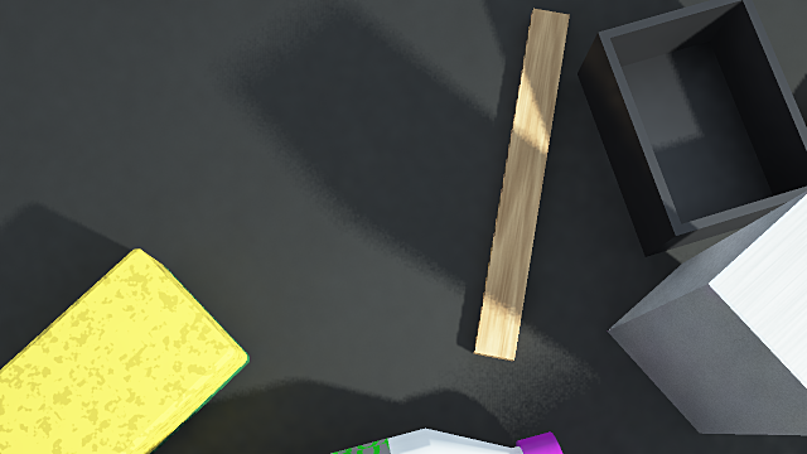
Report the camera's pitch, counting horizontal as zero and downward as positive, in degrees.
77

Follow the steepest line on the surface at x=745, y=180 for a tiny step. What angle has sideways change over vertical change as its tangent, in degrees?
90

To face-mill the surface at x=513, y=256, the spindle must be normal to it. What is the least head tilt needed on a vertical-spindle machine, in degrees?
0

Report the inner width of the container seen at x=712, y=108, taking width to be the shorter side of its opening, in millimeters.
57

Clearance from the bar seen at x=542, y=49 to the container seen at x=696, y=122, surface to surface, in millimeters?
8

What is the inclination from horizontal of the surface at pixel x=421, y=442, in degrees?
60

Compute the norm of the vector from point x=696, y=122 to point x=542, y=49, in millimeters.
74

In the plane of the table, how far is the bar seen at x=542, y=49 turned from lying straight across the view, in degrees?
79

